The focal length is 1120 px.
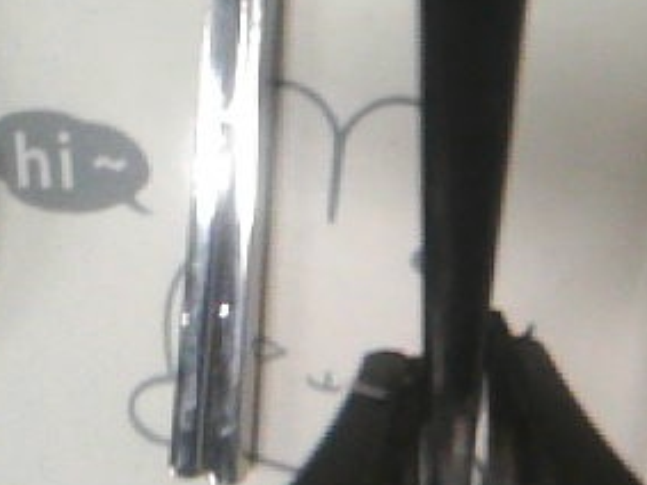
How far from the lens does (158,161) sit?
0.670 feet

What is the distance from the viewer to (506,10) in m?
0.069

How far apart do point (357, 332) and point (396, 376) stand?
0.094 metres

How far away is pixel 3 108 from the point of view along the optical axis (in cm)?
21.0

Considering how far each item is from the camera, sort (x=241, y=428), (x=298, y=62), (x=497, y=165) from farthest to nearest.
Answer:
1. (x=241, y=428)
2. (x=298, y=62)
3. (x=497, y=165)

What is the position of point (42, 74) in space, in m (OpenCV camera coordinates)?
(-0.050, -0.030, 0.206)

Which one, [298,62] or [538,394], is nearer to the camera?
[538,394]

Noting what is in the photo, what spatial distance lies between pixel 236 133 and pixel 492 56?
0.127 meters

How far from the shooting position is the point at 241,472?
215 millimetres

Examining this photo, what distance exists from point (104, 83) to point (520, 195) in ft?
0.250

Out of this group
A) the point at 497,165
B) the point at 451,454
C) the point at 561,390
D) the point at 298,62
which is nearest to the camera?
the point at 497,165

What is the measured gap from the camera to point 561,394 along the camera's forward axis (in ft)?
0.334

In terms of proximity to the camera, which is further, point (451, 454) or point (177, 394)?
point (177, 394)

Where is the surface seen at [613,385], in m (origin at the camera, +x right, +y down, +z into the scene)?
(0.049, 0.024, 0.188)

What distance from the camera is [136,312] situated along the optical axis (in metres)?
0.214

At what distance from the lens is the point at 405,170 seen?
191 mm

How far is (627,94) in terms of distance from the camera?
17.6 cm

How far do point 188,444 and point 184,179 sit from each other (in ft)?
0.161

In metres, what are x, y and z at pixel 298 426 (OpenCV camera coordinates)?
(-0.004, 0.033, 0.210)

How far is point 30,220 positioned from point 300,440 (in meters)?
0.064

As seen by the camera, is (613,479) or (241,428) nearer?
(613,479)

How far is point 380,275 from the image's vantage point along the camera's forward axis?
0.648 ft
